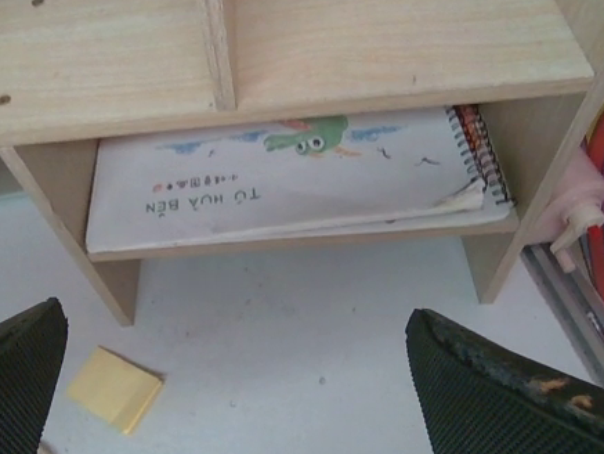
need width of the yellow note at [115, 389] 2.0 in
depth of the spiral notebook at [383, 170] 15.4 in
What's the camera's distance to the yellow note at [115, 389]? 18.5 in
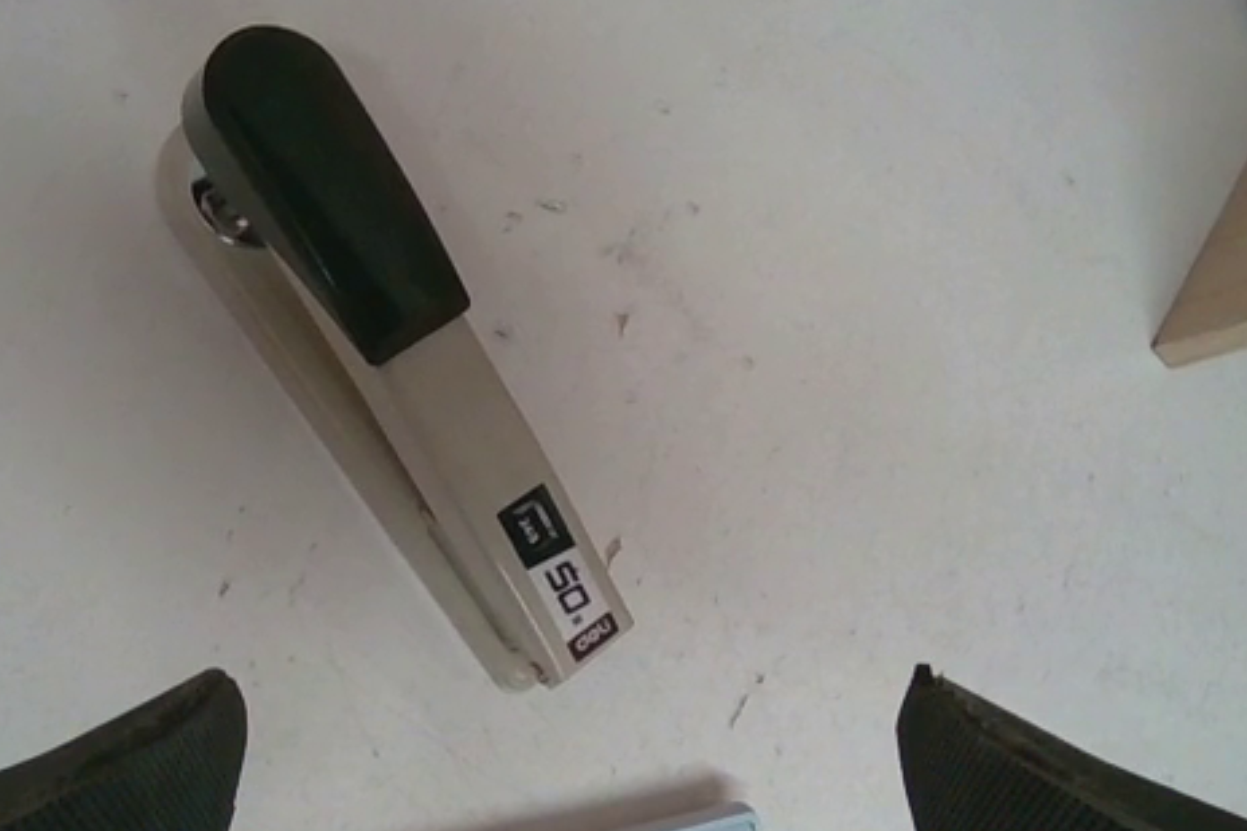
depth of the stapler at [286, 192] 7.7 in
